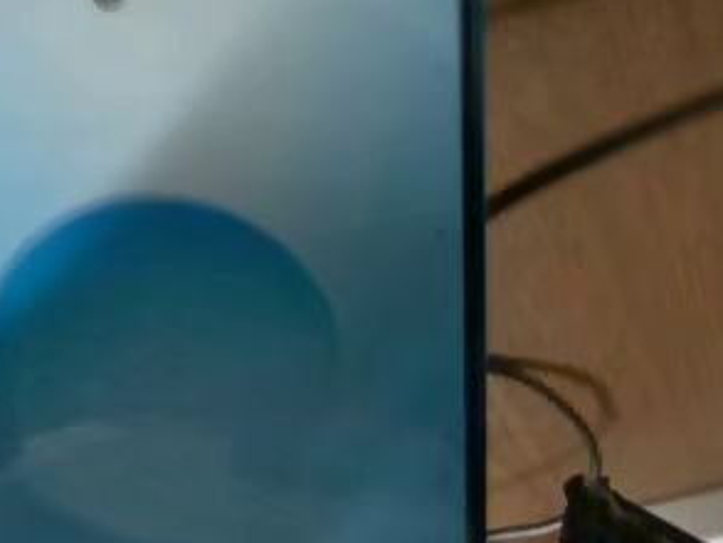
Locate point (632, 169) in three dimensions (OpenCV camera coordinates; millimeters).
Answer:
(69, -27, 229)

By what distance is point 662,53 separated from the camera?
7.68 inches

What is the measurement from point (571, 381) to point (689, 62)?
0.530 feet

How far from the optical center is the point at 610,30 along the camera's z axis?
18.6cm

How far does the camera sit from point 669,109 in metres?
0.212

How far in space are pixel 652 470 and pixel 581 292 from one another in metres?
0.198

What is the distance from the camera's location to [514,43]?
18.2 centimetres

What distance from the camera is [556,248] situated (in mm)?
253

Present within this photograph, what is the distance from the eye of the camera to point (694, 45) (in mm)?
196

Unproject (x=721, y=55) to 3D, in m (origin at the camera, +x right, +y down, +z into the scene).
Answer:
(0.080, -0.050, 0.200)

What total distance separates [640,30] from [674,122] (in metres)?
0.036

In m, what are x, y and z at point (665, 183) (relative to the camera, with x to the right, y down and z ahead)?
(0.080, -0.024, 0.237)

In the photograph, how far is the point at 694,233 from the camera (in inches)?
10.31

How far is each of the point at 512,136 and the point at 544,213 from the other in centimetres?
3.7

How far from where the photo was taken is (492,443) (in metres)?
0.373

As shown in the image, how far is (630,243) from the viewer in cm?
25.9
